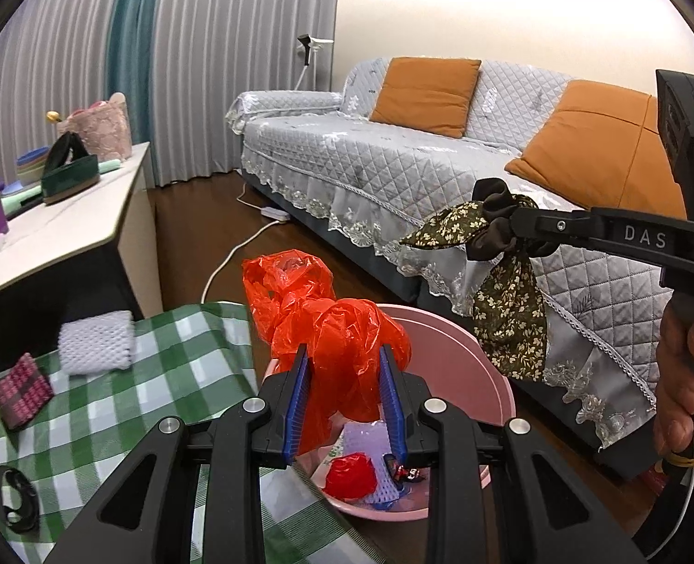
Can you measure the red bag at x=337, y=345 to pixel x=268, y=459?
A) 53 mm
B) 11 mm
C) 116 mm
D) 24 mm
A)
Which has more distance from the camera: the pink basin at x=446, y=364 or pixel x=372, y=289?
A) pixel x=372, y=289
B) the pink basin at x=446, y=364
A)
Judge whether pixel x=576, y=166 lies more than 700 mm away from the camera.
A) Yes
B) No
B)
